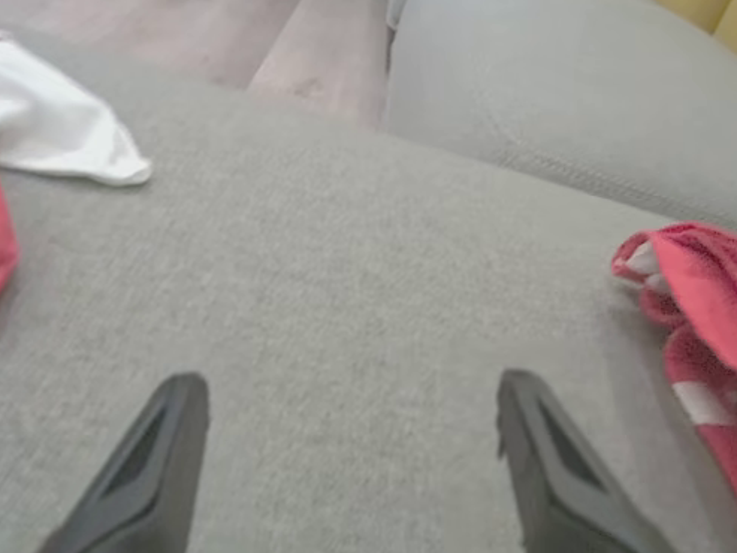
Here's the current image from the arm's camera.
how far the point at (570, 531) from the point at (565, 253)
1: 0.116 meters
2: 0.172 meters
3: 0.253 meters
3
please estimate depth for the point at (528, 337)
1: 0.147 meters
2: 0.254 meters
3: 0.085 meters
2
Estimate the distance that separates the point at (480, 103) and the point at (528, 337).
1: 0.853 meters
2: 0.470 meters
2
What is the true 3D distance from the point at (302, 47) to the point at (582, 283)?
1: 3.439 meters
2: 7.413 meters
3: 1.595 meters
3
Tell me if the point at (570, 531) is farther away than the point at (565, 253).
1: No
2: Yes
1
